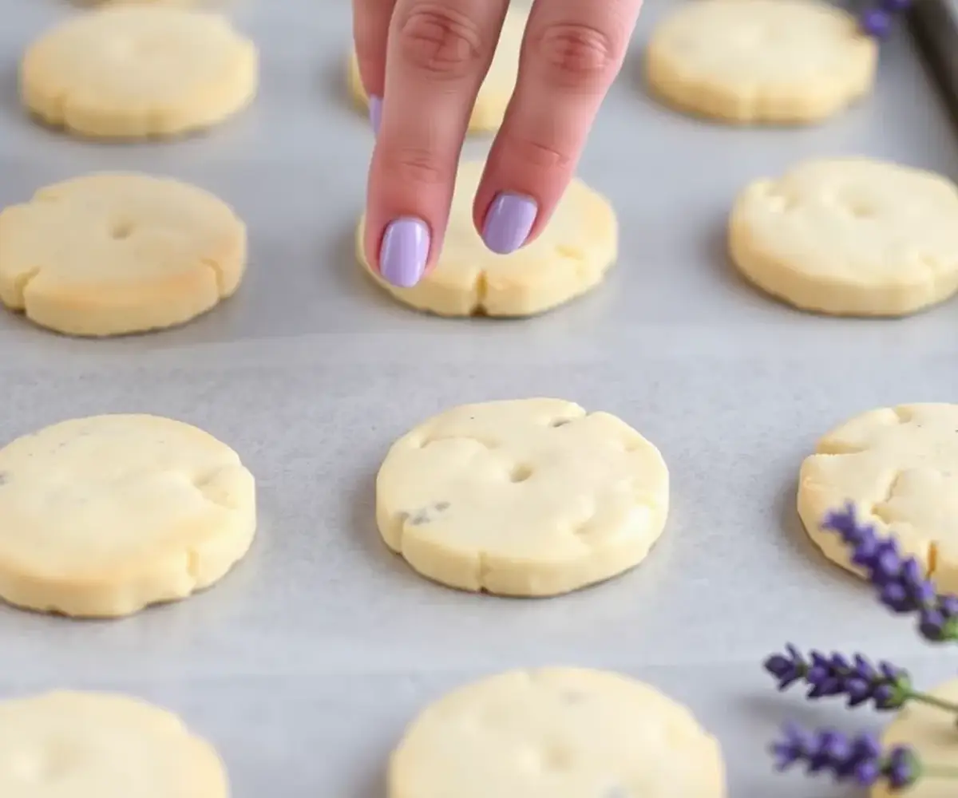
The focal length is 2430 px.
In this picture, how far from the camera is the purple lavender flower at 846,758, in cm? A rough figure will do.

The range from the camera to the purple lavender flower at 846,758 is 41cm.

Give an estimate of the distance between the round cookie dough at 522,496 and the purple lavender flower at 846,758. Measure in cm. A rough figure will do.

The real-world distance between the round cookie dough at 522,496 and the purple lavender flower at 846,758 is approximately 11cm.

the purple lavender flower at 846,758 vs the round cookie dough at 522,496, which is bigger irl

Of the purple lavender flower at 846,758 and the round cookie dough at 522,496, the object with the longer maximum extent is the round cookie dough.

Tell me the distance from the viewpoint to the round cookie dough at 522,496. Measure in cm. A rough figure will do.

Seen from the camera, the round cookie dough at 522,496 lies at a depth of 50cm.

